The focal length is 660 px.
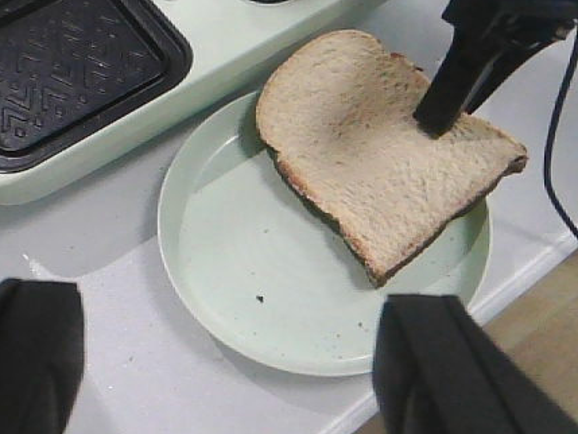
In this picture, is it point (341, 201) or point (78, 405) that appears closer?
point (78, 405)

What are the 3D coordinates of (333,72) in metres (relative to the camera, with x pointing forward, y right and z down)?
(0.393, 0.026, -0.086)

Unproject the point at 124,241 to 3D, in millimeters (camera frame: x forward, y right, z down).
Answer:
(386, -97, 15)

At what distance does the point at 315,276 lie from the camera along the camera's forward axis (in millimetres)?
372

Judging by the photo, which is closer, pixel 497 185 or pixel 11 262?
pixel 11 262

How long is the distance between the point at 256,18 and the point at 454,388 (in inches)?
13.21

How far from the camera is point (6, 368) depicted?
0.087 meters

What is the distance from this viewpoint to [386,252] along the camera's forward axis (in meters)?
0.357

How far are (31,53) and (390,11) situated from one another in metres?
0.247

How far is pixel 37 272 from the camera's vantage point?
377mm

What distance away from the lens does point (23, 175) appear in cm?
33.9

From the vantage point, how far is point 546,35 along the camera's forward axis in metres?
0.311

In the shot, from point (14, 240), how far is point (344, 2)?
0.246 metres

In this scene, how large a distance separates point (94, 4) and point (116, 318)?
7.67 inches

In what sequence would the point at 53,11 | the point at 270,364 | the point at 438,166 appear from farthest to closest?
the point at 53,11 > the point at 438,166 > the point at 270,364

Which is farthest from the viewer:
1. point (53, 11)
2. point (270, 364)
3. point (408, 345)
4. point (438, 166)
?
point (53, 11)

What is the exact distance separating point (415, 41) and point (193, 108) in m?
0.169

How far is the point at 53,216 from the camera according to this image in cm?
39.3

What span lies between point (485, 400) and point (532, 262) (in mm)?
318

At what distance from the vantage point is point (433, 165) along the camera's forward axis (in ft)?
1.213

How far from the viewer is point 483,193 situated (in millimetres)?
362

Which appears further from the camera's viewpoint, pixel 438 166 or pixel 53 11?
pixel 53 11

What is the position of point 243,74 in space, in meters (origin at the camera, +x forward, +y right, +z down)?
(0.396, -0.028, -0.086)
